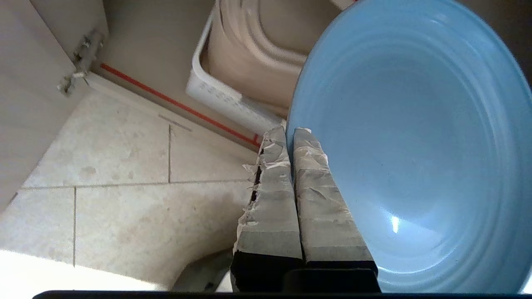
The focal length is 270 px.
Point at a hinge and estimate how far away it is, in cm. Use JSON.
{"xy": [91, 44], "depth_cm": 40.3}
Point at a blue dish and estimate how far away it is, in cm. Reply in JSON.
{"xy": [412, 106], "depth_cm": 17.5}
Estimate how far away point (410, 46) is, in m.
0.168
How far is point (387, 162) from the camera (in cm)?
17.0
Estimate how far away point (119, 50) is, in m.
0.511
